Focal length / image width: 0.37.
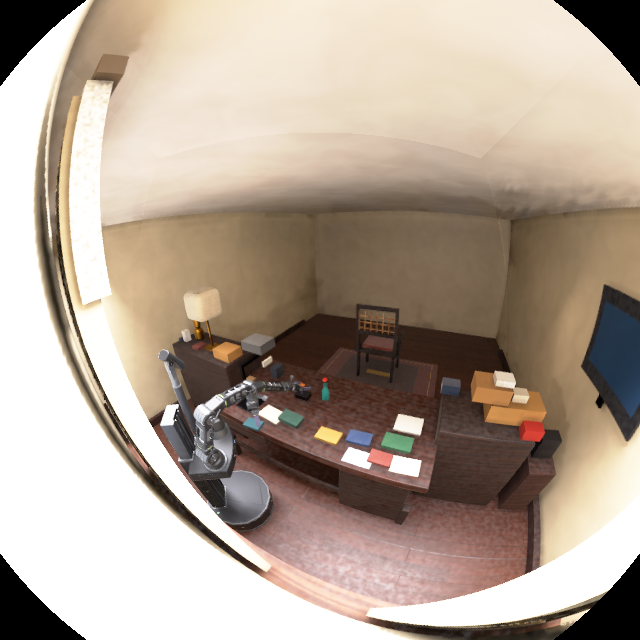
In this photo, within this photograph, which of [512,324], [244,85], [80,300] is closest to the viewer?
[80,300]

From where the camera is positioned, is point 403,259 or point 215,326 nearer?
point 215,326

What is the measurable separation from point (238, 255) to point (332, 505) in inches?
149.56

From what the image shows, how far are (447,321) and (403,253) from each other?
1.867 metres

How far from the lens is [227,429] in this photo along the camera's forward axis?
4.878ft

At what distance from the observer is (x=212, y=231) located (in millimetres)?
3235

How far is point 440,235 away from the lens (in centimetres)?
443.7

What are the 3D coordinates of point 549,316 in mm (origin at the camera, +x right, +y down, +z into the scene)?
(2851, -43, 1989)

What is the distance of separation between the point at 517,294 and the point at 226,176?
467.4cm

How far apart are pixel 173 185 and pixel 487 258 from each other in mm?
5383

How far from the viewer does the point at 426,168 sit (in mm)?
1304

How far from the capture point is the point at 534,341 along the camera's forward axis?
237.8 centimetres

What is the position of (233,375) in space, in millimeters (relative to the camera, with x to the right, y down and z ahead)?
(-874, 561, 2260)

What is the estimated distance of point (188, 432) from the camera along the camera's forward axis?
4.257 feet

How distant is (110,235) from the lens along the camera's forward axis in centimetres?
187.5

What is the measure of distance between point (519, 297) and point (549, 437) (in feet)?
9.727

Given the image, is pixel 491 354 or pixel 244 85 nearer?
pixel 244 85

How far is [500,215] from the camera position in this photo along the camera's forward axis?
10.359ft

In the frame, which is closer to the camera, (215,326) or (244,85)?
(244,85)

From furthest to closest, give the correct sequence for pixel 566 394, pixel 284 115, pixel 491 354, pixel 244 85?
pixel 491 354, pixel 566 394, pixel 284 115, pixel 244 85

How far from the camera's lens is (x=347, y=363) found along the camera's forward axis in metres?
4.068

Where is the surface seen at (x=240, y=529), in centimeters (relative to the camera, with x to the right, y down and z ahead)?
(-66.3, 174.6, 136.7)

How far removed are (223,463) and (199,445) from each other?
0.258 m
